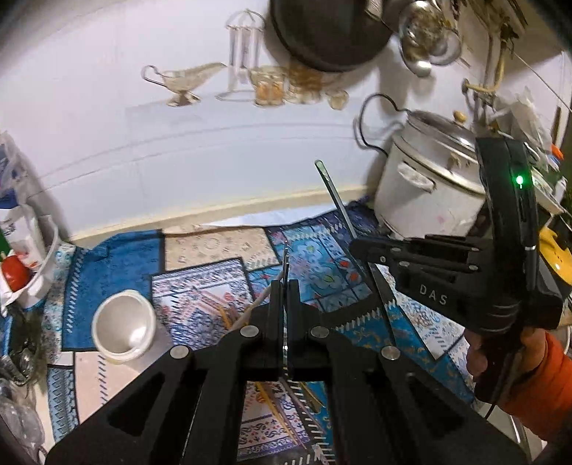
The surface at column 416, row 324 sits 33 cm from the camera.
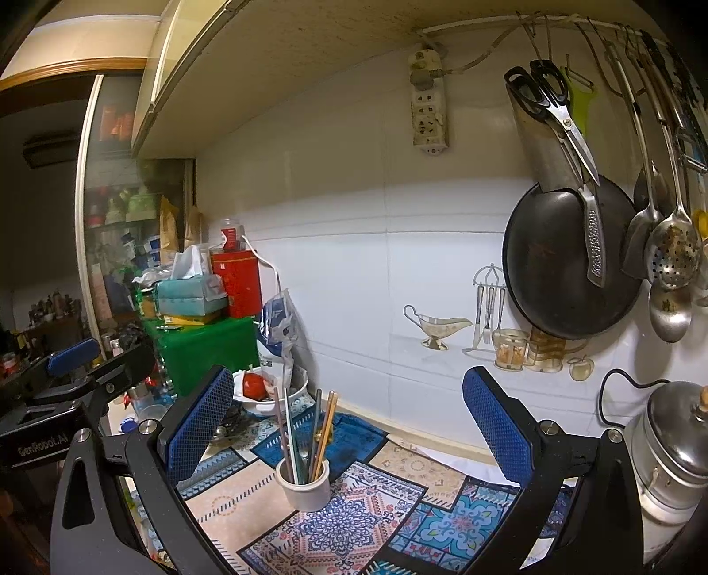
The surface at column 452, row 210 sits 41 cm from the camera.
